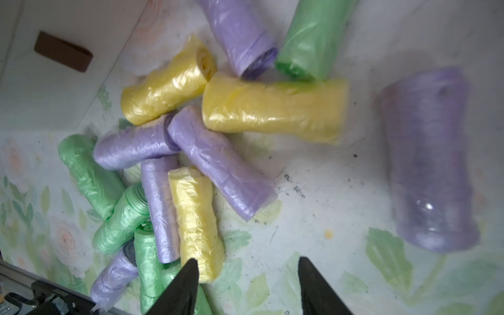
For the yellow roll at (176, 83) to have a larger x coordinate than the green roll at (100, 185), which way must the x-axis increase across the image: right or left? right
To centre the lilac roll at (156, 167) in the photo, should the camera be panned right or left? left
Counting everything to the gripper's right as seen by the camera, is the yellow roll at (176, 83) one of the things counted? no
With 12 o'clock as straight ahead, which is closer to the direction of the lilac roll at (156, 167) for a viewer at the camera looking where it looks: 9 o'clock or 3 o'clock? 9 o'clock
